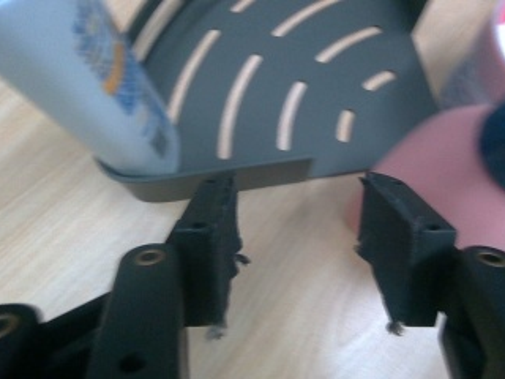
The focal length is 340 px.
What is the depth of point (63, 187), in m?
0.227
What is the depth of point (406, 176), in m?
0.136
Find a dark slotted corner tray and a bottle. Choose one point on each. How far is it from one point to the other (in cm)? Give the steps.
Dark slotted corner tray: pixel (283, 114), depth ≈ 23.7 cm
Bottle: pixel (51, 43), depth ≈ 10.2 cm
Gap across the image ≈ 7.7 cm
Depth gap = 23.7 − 10.2 = 13.5 cm
Total distance = √(gap across the image² + depth gap²) = √(7.7² + 13.5²) = 15.5 cm
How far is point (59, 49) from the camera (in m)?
0.106
